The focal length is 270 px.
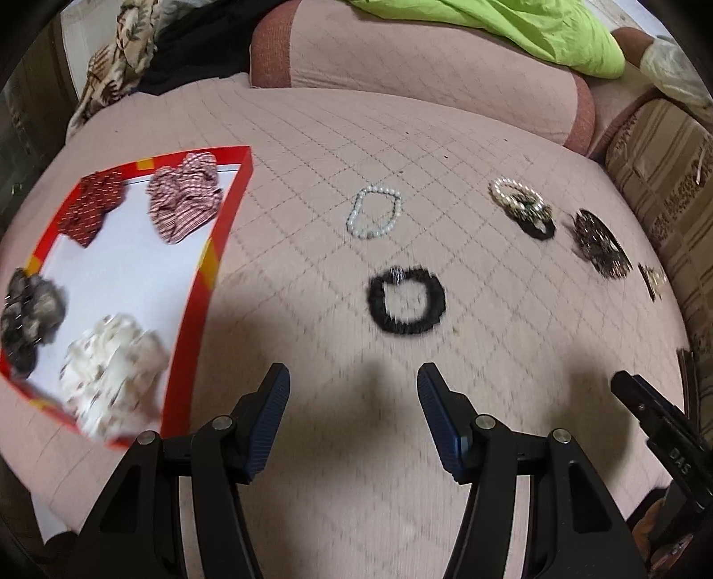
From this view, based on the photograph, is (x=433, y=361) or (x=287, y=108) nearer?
(x=433, y=361)

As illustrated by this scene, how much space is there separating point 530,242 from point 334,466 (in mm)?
267

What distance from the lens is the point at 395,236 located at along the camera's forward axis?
217 mm

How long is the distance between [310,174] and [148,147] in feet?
0.905

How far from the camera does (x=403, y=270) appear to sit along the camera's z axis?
0.196 m

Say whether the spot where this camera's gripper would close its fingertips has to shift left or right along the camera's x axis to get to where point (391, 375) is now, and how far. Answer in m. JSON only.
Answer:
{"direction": "right", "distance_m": 0.022}

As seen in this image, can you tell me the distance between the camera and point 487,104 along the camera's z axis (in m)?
0.396

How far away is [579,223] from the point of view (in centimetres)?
23.7

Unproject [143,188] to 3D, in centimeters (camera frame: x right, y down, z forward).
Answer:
(-22.8, -11.9, 21.2)

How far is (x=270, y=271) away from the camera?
189 millimetres

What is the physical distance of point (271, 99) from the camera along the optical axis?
1.132 ft

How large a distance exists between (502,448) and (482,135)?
0.434 meters

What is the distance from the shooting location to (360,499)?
0.397 ft

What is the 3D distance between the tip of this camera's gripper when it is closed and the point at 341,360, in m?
0.033

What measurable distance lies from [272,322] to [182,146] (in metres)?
0.294

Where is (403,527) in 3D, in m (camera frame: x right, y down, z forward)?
(0.028, 0.130, 0.113)

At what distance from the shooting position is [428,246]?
0.216 metres

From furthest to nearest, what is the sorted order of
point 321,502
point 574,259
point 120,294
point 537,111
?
point 537,111 → point 574,259 → point 120,294 → point 321,502

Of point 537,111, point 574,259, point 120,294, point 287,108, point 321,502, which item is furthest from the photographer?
point 537,111

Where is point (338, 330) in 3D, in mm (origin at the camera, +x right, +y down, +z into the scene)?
(-11, 21, 172)

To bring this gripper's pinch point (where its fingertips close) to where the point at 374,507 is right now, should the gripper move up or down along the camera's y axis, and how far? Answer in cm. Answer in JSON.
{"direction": "down", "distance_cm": 8.1}

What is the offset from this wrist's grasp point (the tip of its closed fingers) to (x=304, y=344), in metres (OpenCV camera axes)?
(-0.031, -0.006, 0.035)

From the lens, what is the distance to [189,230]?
18.6cm

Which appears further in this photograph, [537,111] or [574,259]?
[537,111]

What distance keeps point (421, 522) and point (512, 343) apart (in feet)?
0.461

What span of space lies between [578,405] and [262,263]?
0.909 feet
